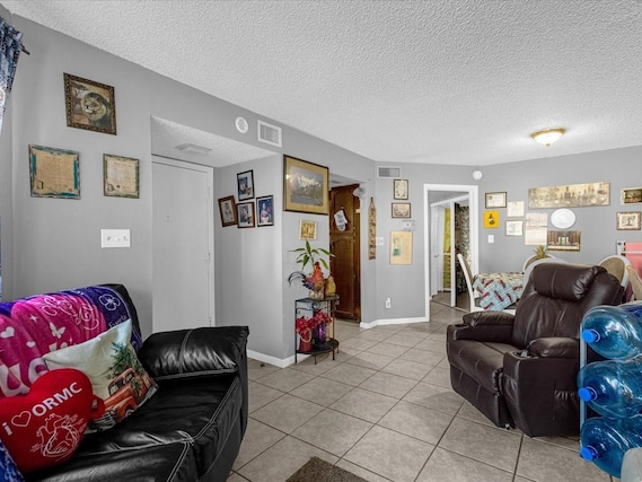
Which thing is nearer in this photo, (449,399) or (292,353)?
(449,399)

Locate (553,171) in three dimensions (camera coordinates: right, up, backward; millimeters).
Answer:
(3425, 1029, -4615)

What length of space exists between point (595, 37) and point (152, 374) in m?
3.18

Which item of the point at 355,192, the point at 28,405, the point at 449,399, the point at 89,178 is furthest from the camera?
the point at 355,192

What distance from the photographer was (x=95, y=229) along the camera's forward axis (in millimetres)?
2102

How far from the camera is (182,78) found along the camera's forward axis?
2.47m

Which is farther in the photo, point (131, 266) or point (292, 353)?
point (292, 353)

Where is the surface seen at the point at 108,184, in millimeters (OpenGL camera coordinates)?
(-1387, 370, -2157)

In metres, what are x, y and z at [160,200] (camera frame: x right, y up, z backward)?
(-1.61, 0.41, -3.31)

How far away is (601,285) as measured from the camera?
6.99 ft

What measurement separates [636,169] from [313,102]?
4365 millimetres

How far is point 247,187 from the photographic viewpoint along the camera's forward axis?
357 centimetres

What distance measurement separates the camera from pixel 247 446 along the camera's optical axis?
2.03 metres

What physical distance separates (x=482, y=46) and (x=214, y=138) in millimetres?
2158

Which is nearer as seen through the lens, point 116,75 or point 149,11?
point 149,11

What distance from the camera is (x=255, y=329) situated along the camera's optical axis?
3.58 metres

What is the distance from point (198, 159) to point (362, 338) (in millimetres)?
2969

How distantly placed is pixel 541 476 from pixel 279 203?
2.85 metres

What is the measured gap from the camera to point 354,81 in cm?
245

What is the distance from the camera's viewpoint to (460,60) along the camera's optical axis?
83.7 inches

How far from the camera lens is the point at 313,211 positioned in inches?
147

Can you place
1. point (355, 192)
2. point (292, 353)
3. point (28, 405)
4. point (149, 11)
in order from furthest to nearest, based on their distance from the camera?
point (355, 192) → point (292, 353) → point (149, 11) → point (28, 405)

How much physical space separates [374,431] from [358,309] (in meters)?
2.88
